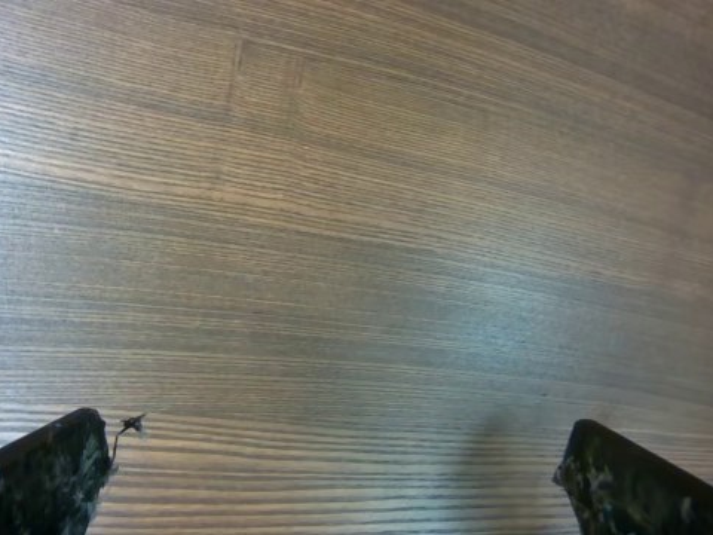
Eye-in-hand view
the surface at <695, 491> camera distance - 67 millimeters
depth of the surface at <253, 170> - 283 millimeters
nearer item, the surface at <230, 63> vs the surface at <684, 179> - The surface at <230, 63>
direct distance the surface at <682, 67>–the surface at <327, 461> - 411 millimeters
